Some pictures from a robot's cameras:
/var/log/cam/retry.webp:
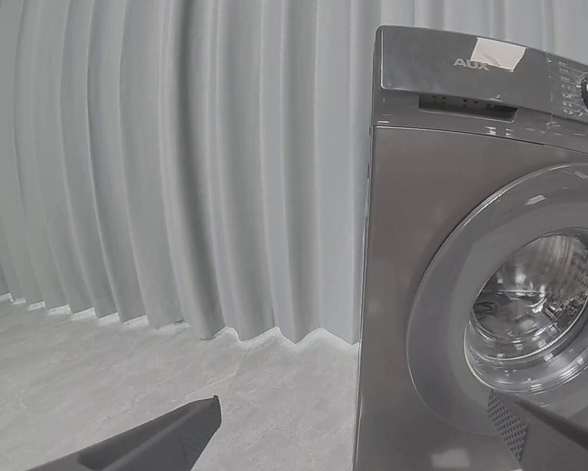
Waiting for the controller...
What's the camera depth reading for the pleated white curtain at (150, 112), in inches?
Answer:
36.4
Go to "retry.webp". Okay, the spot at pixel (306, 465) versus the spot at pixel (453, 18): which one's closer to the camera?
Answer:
spot at pixel (306, 465)
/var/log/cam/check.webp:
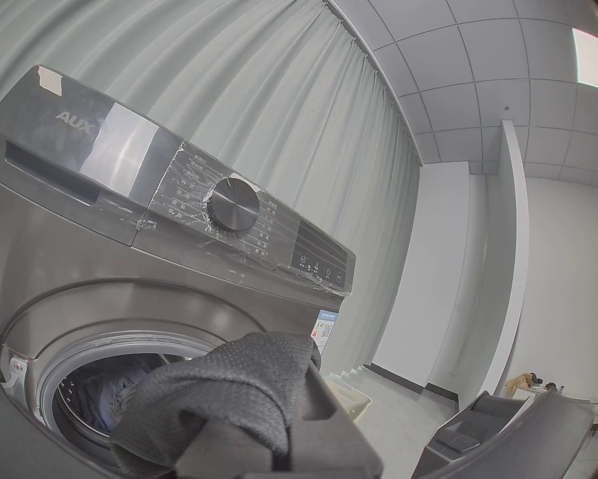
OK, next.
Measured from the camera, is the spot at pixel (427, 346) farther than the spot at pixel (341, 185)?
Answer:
Yes
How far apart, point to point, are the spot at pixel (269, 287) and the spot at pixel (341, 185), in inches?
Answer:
43.6
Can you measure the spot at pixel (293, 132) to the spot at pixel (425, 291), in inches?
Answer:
89.0
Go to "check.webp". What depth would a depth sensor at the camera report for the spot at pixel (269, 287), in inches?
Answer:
10.1
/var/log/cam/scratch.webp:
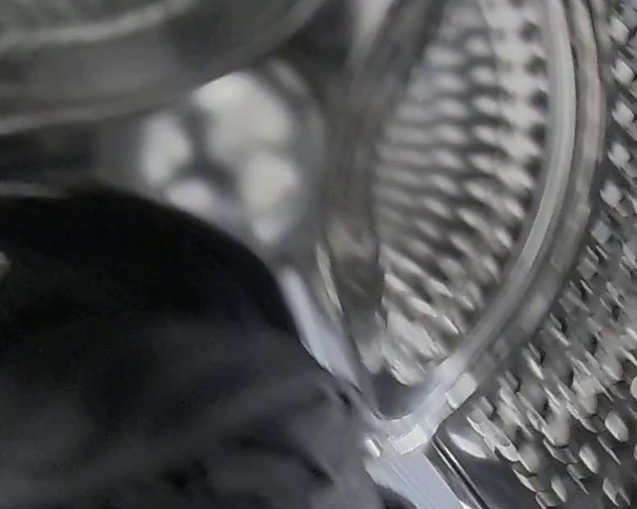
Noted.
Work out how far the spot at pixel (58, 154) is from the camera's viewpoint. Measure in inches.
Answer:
6.8
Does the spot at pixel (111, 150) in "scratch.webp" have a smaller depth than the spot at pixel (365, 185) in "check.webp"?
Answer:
Yes
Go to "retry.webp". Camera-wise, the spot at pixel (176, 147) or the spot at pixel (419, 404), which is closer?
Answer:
spot at pixel (419, 404)
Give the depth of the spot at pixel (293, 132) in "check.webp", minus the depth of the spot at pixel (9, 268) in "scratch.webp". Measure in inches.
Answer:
29.1
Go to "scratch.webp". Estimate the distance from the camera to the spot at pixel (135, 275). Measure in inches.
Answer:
8.1
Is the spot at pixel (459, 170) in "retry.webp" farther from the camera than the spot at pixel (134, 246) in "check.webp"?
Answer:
Yes
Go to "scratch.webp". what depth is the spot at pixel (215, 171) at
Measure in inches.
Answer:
7.6
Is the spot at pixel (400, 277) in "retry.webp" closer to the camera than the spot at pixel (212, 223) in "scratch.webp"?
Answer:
No
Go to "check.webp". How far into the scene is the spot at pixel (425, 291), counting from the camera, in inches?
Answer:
83.5
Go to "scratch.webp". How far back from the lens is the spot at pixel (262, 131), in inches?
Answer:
7.5
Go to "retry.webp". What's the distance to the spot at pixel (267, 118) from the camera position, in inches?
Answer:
33.0
